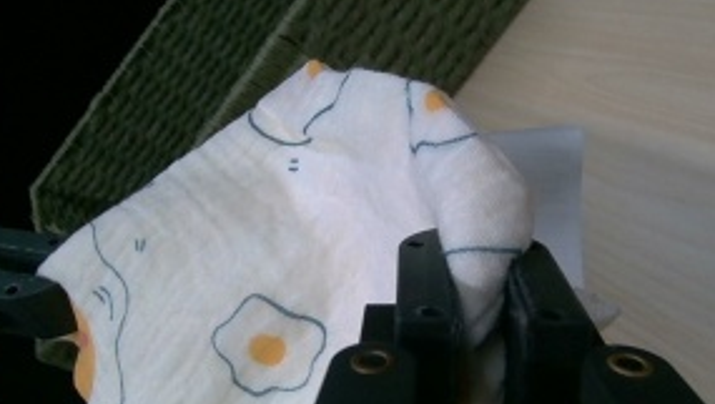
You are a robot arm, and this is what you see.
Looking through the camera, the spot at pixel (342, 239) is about 14.8cm away.
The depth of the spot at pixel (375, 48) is 34.0cm.
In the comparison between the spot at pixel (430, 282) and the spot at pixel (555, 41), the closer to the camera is the spot at pixel (430, 282).
